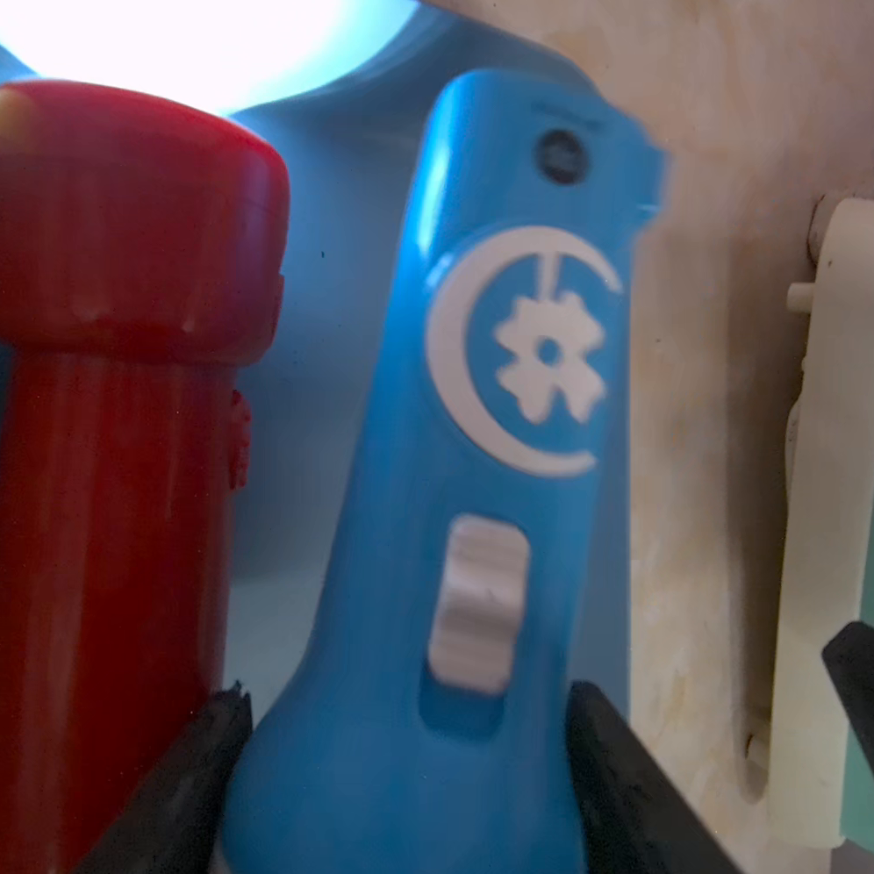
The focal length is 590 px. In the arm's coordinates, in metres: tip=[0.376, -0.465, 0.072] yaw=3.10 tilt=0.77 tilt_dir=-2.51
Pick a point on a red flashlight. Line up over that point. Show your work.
Red flashlight: at (130, 198)
Going straight down, the gripper lands at: (396, 726)
Gap right in the image ≈ -0.037 m
Gap up in the image ≈ 0.076 m
Image right, in the arm's axes = (cos(yaw), sin(yaw)) = (cos(3.10), sin(3.10)) = (-0.999, 0.042)
Image up, in the arm's axes = (-sin(yaw), cos(yaw)) = (-0.042, -0.999)
Move = gap right × image right + gap up × image up = -0.037 × (-0.999, 0.042) + 0.076 × (-0.042, -0.999) = (0.034, -0.077) m
Target = tip + move = (0.376, -0.465) + (0.034, -0.077) = (0.410, -0.542) m
Length of the move = √(0.034² + (-0.077)²) = 0.084 m
Lined up already (within 0.02 m)? 0.084 ≥ 0.02, so no
